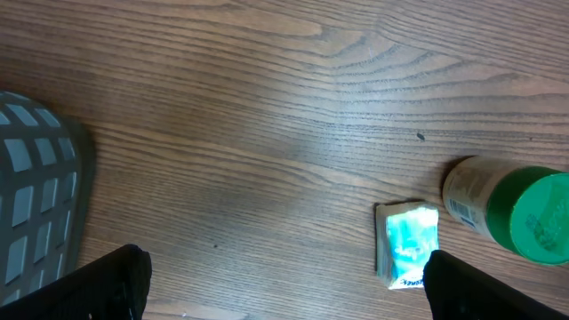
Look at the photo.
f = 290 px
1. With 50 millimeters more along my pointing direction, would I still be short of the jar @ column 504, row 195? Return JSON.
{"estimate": true}
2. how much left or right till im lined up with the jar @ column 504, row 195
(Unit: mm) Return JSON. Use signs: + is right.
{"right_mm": 154}
